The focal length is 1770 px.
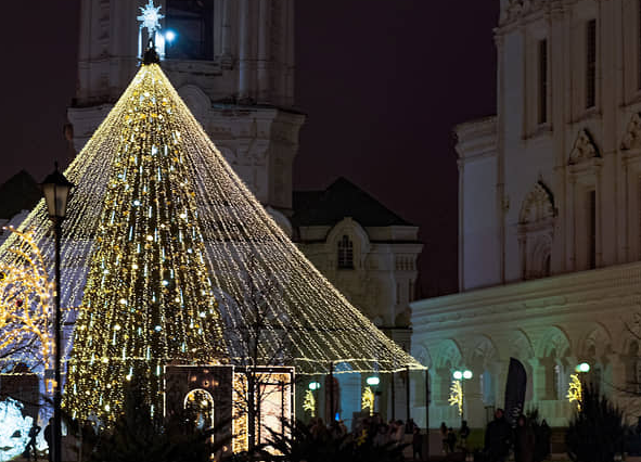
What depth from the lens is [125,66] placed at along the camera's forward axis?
254 feet

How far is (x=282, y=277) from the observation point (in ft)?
230

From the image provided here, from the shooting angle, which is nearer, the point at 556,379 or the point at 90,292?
the point at 90,292

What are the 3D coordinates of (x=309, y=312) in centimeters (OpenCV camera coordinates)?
(-48, 361, 7799)

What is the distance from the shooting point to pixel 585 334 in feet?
182

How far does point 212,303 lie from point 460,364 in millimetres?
33825

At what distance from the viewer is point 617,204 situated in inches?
2240

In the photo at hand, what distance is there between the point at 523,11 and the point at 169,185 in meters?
34.5

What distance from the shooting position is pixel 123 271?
1233 inches

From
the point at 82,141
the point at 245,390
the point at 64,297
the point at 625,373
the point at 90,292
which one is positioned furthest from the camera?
the point at 82,141

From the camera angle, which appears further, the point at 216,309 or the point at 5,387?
the point at 5,387

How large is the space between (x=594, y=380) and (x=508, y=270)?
415 inches

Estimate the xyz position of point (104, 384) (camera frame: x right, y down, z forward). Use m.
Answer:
(-3.82, 2.72, 31.35)

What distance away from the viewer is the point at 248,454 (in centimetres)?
2589

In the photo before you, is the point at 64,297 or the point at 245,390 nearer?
the point at 245,390

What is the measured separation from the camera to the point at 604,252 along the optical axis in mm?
57706

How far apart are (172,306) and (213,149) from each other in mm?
5243

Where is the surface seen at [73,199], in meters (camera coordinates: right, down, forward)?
(-7.63, -0.99, 54.55)

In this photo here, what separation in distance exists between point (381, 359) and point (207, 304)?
23.1m

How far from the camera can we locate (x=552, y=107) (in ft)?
203

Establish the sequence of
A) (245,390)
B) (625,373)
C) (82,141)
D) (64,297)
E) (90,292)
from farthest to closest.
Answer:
(82,141) → (64,297) → (625,373) → (245,390) → (90,292)

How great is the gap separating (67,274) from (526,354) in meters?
19.4

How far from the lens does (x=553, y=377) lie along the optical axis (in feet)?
193
